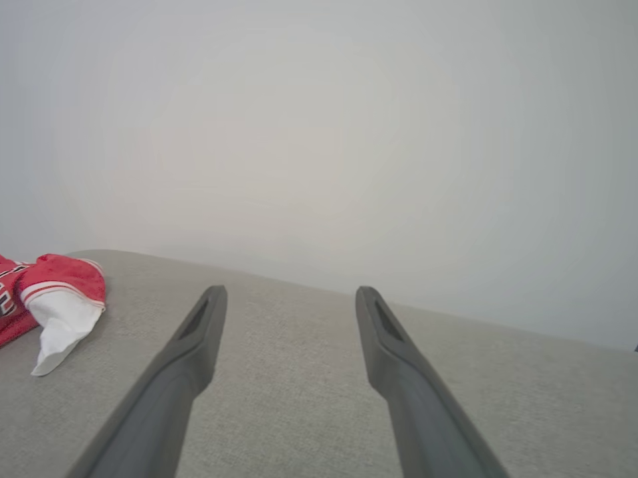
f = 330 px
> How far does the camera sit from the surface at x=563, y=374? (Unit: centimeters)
30.6 cm.
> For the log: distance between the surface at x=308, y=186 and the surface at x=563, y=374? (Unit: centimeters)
40.1 cm.
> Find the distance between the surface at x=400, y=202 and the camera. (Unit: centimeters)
52.4 cm.
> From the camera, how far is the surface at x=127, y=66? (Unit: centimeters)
56.0 cm.
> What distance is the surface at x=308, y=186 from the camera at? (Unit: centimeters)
55.8 cm.
